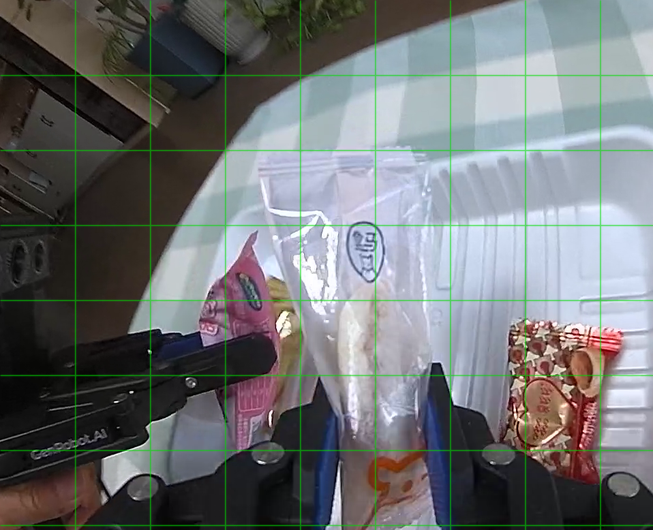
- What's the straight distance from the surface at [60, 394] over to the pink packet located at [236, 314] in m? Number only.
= 0.087
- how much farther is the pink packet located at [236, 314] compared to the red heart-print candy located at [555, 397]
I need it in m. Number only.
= 0.058
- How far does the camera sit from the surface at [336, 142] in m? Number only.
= 0.304
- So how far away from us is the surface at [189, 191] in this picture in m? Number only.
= 1.786
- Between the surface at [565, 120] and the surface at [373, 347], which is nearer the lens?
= surface at [373, 347]
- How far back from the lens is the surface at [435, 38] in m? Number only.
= 0.276
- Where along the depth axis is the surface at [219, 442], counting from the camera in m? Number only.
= 0.258
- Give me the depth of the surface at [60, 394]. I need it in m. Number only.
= 0.125
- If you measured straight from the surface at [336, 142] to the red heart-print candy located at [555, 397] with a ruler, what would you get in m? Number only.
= 0.237
